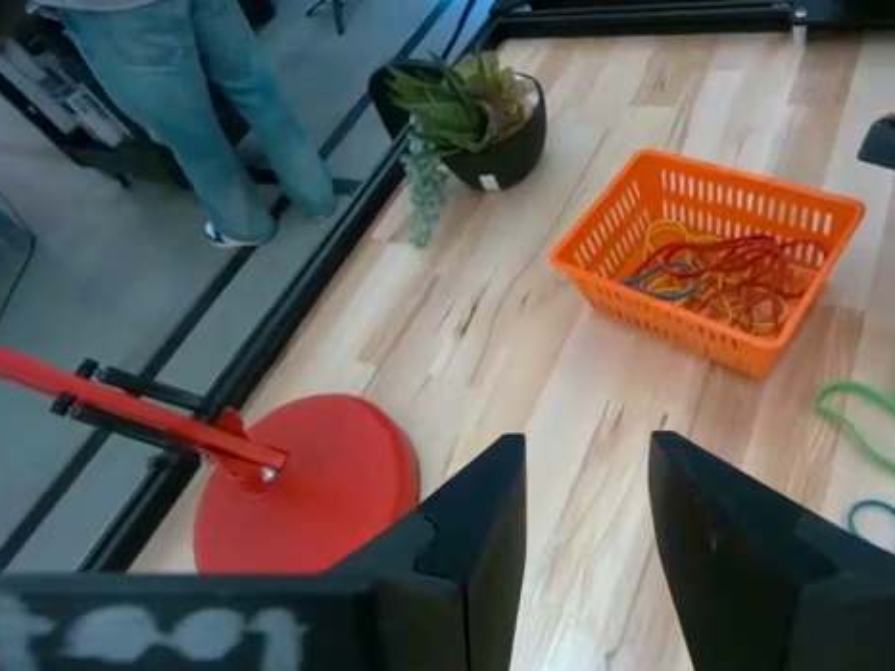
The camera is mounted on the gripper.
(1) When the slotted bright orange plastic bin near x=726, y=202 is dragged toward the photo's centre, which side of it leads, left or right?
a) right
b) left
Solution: b
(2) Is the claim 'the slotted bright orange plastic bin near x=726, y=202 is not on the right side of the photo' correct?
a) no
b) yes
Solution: a
